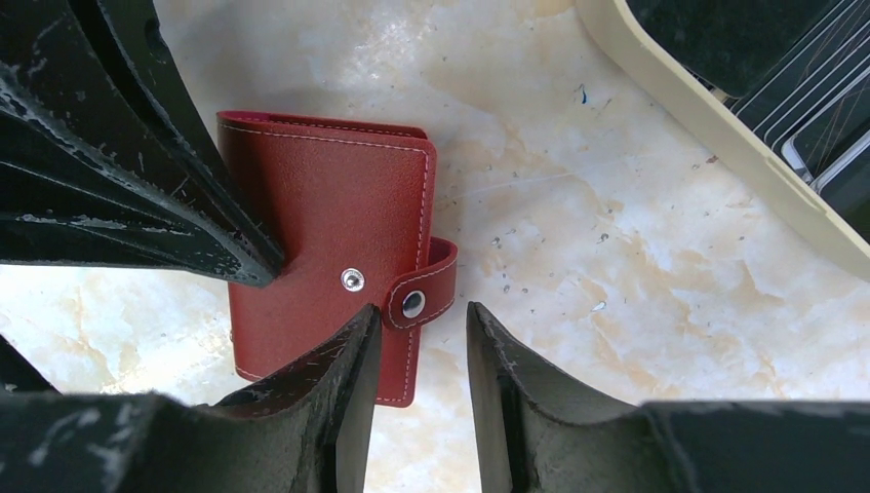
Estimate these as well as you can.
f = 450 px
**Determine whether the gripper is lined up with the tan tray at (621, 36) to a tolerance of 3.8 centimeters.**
no

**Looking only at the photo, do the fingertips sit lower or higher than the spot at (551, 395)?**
higher

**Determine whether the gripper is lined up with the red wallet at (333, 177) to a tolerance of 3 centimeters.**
no

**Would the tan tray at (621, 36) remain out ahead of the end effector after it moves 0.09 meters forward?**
no

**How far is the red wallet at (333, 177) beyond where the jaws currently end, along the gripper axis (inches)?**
approximately 1.1 inches

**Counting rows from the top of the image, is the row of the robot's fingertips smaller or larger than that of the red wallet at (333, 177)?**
larger

